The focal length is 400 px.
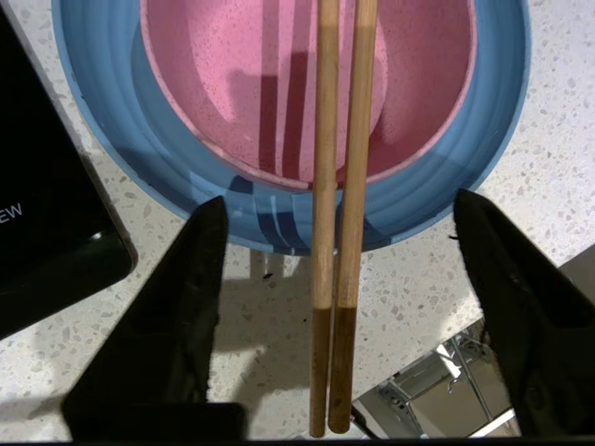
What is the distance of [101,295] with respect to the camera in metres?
0.176

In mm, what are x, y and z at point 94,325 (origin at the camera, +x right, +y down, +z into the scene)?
(-87, 44, 174)

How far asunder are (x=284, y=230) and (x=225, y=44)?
0.089 m

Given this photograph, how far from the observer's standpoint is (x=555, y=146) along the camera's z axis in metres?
0.215

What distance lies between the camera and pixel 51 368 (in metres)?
0.170

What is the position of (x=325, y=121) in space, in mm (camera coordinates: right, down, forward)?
(8, -30, 118)

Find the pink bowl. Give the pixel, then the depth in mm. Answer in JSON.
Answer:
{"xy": [260, 81], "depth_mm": 186}

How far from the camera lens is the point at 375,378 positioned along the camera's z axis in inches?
7.63

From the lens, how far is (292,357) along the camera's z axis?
186 millimetres

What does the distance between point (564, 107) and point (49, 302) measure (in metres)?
0.272

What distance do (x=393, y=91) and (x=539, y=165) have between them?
0.096 meters

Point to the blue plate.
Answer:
[421,204]

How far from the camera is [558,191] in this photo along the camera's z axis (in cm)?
21.4

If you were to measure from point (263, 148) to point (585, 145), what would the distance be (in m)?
0.180

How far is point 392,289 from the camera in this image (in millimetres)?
197

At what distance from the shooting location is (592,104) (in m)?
0.219
